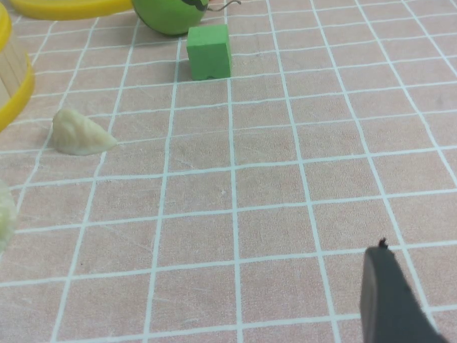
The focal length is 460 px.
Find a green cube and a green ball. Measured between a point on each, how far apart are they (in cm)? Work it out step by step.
Green cube: pixel (208, 37), depth ≈ 39.2 cm
Green ball: pixel (170, 1), depth ≈ 42.5 cm
Difference in the image plane ≈ 5.7 cm
Depth difference = 42.5 - 39.2 = 3.3 cm
Straight-line distance = √(difference in the image plane² + depth difference²) = √(5.7² + 3.3²) = 6.6 cm
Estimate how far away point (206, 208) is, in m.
0.294
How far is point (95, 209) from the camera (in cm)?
30.0
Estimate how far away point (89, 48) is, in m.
0.461
